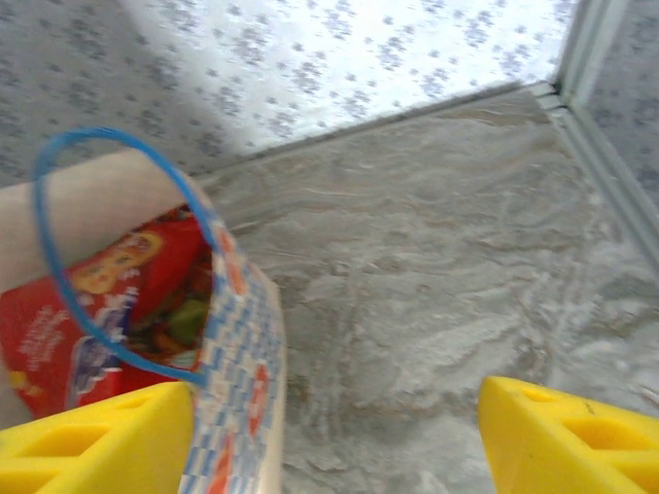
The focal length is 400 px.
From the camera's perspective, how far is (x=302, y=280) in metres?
0.505

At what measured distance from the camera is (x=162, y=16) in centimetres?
45.1

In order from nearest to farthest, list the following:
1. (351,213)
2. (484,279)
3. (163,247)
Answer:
(163,247), (484,279), (351,213)

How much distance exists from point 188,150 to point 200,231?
13.37 inches

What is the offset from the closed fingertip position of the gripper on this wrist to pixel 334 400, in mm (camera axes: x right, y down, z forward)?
(2, 127, 332)

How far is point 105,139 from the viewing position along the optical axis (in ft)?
1.899

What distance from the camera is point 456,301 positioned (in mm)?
450

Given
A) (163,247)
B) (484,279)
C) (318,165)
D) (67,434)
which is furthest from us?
(318,165)

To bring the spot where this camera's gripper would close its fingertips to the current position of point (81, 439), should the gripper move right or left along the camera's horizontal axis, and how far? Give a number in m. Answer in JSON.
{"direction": "left", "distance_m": 0.046}

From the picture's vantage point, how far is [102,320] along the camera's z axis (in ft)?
0.888

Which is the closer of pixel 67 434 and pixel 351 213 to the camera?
pixel 67 434

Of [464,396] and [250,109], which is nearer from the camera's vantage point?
[464,396]

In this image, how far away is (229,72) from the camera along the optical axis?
1.707ft

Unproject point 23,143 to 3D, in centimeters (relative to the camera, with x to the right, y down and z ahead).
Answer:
(-43.6, -14.7, 56.4)

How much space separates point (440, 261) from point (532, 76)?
1.118 ft

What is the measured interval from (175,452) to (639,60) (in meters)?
0.601

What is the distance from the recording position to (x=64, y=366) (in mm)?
298

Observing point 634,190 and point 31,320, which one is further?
point 634,190

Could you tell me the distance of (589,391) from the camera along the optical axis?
0.379 metres

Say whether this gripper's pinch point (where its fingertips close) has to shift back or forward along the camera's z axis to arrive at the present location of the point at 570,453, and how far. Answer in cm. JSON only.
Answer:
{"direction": "back", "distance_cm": 3.3}

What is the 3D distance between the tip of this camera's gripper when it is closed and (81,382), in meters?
0.245

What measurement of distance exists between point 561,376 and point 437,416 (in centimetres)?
12.8

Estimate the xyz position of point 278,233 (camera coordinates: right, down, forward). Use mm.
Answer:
(-71, -20, 549)

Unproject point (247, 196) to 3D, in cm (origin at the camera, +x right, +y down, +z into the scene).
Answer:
(-12.3, -7.6, 59.4)

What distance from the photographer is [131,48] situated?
476 mm

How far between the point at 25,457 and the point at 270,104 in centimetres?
56.1

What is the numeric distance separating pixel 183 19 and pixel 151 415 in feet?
1.640
